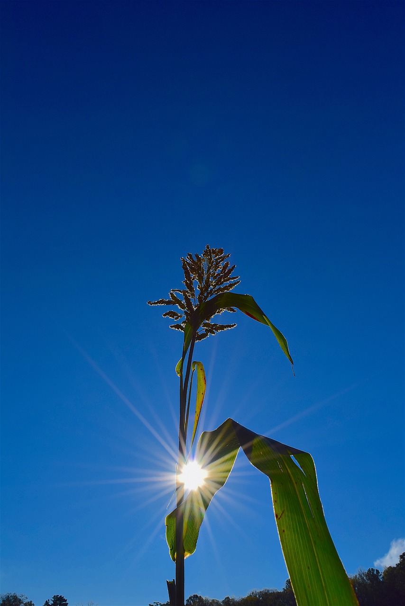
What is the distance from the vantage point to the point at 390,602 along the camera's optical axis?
24891mm

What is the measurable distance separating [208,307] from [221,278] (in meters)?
0.32

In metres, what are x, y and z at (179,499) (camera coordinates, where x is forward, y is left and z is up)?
(1.22, 0.08, -0.70)

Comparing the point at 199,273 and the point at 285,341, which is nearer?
the point at 285,341

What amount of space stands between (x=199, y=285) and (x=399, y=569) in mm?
35585

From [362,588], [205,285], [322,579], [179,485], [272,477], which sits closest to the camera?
[322,579]

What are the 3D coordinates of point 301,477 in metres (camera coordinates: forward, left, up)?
(0.98, -0.28, -0.50)

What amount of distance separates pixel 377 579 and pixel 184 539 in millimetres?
35682

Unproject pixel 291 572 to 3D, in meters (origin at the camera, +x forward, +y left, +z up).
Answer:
(0.80, -0.21, -0.63)

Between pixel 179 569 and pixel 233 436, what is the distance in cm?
45

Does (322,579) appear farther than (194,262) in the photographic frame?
No

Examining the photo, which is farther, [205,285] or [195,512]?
[205,285]

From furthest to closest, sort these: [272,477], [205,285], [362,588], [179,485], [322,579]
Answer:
[362,588]
[205,285]
[179,485]
[272,477]
[322,579]

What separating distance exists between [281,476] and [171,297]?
3.84ft

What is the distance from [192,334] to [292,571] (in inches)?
39.0

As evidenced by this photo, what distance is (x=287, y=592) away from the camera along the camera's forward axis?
23.8 m

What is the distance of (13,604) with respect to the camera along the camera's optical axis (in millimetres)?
31734

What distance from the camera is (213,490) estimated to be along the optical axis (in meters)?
1.30

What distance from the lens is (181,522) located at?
119 centimetres

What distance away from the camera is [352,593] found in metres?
0.80

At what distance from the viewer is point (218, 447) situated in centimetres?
129

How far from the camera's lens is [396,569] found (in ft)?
87.7

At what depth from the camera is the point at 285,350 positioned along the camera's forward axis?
1.44m
